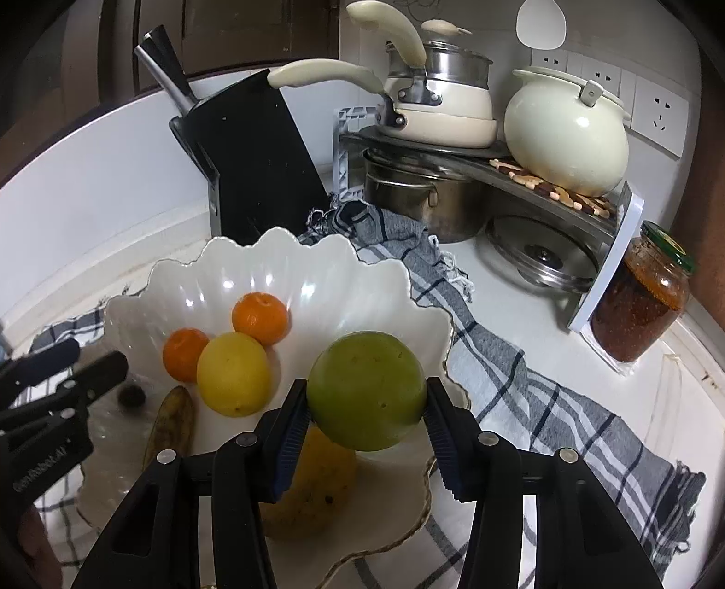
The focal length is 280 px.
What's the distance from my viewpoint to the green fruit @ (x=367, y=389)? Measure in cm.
9.2 centimetres
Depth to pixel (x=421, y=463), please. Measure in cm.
12.1 centimetres
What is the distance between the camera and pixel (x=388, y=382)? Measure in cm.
9.3 centimetres
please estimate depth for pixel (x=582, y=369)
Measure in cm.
22.1 centimetres
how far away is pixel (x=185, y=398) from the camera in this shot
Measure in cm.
17.1 centimetres
